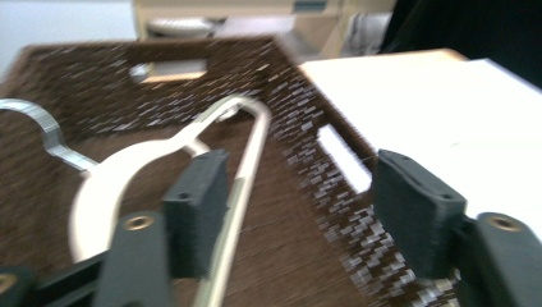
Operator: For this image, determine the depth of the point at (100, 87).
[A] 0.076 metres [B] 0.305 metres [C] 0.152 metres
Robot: B
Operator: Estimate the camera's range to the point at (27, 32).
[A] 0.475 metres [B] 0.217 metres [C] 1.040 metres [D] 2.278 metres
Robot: C
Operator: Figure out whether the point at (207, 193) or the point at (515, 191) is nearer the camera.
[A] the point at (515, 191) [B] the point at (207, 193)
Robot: B
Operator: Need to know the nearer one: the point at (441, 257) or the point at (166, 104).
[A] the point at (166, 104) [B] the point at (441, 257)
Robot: B
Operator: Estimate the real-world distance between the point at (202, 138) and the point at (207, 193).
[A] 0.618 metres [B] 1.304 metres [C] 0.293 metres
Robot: C
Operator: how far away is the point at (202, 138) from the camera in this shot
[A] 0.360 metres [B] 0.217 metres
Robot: A
